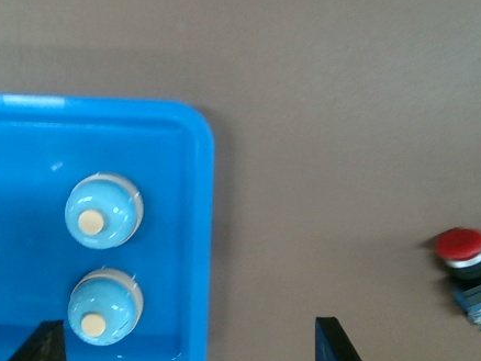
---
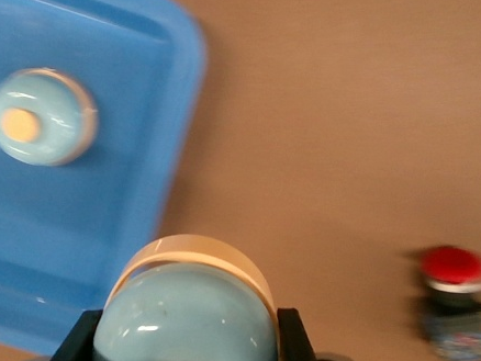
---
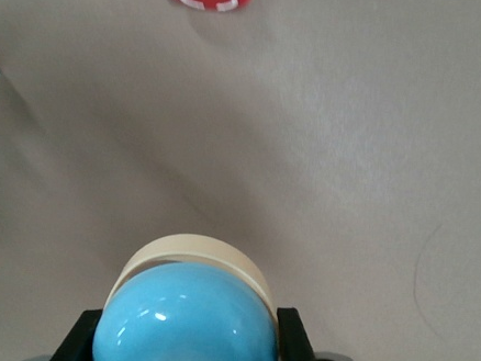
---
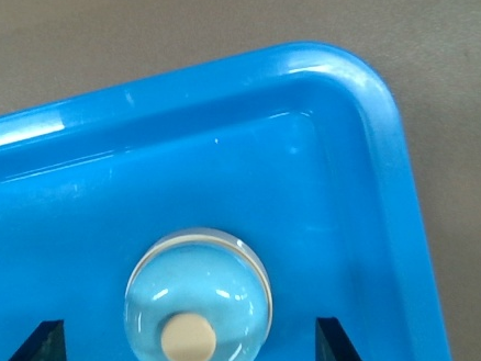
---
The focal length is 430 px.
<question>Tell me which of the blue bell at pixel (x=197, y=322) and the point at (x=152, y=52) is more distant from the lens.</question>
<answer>The point at (x=152, y=52), it's more distant.</answer>
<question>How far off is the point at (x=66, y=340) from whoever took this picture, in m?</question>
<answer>That's 0.19 m.</answer>
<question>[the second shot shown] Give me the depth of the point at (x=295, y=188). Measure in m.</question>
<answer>Somewhere near 0.30 m.</answer>
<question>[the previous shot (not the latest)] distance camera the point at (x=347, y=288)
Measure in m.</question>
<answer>It's roughly 0.23 m from the lens.</answer>
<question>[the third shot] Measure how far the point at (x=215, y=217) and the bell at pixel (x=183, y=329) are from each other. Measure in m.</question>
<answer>The distance is about 0.11 m.</answer>
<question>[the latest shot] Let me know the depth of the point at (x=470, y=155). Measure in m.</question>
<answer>Around 0.19 m.</answer>
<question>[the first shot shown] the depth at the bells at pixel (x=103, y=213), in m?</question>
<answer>Looks like 0.33 m.</answer>
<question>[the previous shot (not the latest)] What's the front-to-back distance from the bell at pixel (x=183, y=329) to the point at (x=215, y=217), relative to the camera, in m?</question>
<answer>By about 0.11 m.</answer>
